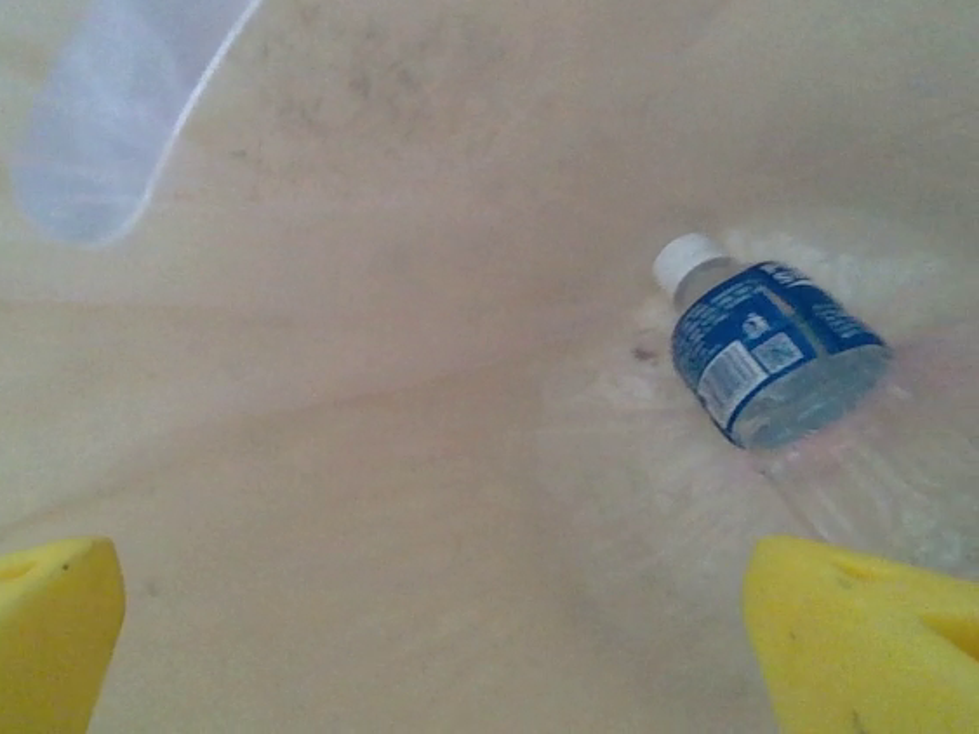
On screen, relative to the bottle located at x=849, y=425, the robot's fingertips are lower.
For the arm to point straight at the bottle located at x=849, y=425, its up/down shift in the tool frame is 3.5 inches down.
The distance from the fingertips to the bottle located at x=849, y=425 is 9.8 inches.
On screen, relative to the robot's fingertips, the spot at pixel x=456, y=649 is lower.
